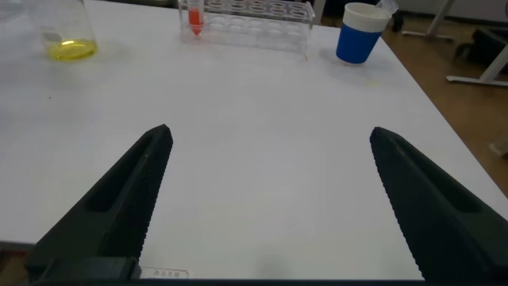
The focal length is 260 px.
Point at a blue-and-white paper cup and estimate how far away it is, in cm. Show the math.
Position in the image: (366, 19)
Edge pixels: (340, 29), (378, 37)
Size in pixels = sqrt((378 - 340)^2 + (37 - 29)^2) = 39 px
Physical size: about 6.4 cm
Distance from the camera = focal length * physical size / size in pixels = 260 * 6.4 / 39 = 42.7 cm
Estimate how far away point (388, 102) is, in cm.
40.3
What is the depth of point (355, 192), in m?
0.273
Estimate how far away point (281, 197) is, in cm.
26.1
